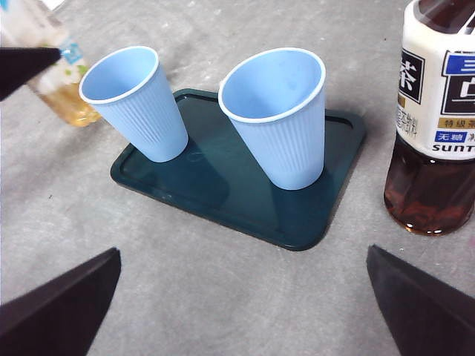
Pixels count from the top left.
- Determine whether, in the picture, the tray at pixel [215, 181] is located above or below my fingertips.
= above
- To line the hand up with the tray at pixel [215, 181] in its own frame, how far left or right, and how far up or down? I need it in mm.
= left 29 / down 58
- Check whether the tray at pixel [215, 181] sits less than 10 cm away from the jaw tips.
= no
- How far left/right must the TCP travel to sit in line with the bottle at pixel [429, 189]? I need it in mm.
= right 118
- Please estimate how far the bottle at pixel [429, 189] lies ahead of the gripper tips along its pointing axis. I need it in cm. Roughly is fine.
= 9
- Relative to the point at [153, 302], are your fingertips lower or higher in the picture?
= higher
